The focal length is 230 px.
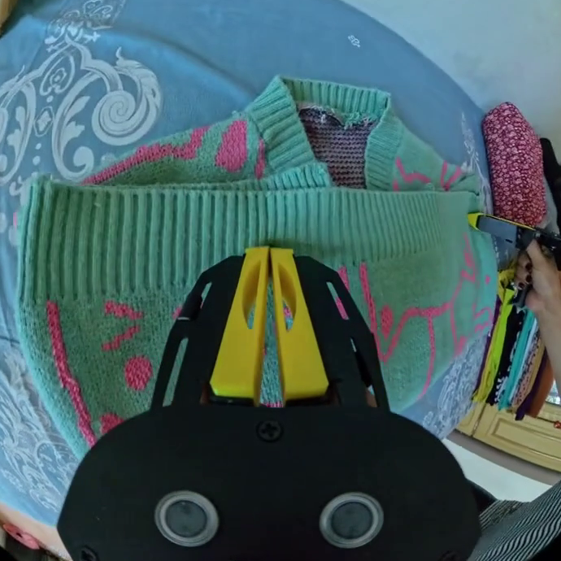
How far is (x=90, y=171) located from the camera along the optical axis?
16.6 cm

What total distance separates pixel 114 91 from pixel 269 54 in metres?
0.206

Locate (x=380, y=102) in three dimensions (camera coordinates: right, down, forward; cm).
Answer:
(13.6, -22.9, 22.5)

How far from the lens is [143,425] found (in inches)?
1.87

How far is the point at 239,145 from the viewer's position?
192mm

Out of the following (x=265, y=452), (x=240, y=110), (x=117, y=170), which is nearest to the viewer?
(x=265, y=452)

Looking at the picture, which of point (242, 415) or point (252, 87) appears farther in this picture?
point (252, 87)

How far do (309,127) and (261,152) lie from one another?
0.080m

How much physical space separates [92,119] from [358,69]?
393mm

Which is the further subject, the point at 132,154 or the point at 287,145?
the point at 287,145

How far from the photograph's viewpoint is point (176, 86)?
18.0cm

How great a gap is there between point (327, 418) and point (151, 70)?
33.9cm

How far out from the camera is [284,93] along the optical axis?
187mm

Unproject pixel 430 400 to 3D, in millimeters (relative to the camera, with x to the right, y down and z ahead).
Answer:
(360, 294, 441)

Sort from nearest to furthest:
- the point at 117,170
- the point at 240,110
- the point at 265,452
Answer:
the point at 265,452 < the point at 117,170 < the point at 240,110

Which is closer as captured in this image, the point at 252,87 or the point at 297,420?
the point at 297,420

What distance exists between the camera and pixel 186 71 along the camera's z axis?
178 millimetres

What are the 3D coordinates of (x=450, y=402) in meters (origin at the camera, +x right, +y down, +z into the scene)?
(0.508, 0.378, 0.523)

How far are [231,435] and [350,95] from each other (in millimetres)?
328

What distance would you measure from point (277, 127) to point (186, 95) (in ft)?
0.375

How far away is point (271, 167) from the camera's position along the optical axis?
0.212m

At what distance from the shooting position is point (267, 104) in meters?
0.187

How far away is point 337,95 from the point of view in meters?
0.214
